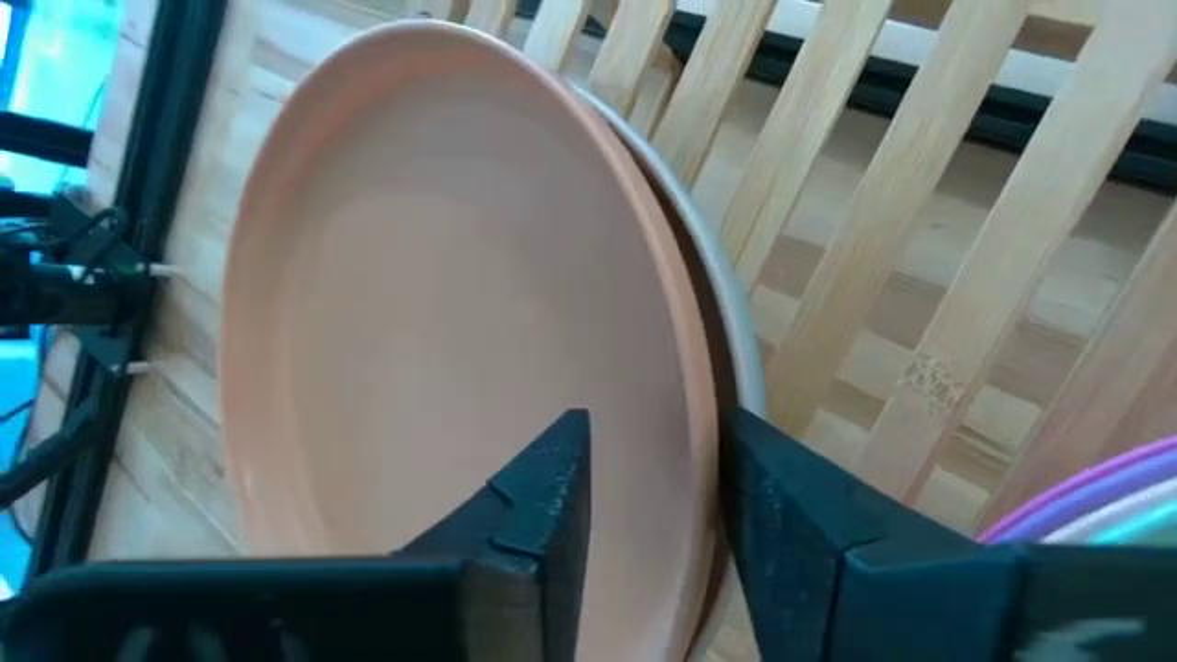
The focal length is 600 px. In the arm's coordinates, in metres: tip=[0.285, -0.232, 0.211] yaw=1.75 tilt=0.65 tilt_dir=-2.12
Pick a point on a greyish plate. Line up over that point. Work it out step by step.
Greyish plate: at (732, 350)
Going straight down, the gripper lands at: (680, 428)
Gap right in the image ≈ 0.013 m
Gap up in the image ≈ 0.016 m
Image right, in the arm's axes = (cos(yaw), sin(yaw)) = (cos(1.75), sin(1.75)) = (-0.178, 0.984)
Image up, in the arm's axes = (-sin(yaw), cos(yaw)) = (-0.984, -0.178)
Move = gap right * image right + gap up * image up = 0.013 * (-0.178, 0.984) + 0.016 * (-0.984, -0.178) = (-0.018, 0.010) m
Target = tip + move = (0.285, -0.232) + (-0.018, 0.010) = (0.267, -0.222) m
Distance to move = sqrt((-0.018)^2 + 0.010^2) = 0.021 m
Already lined up (within 0.02 m)? 0.021 >= 0.02, so no
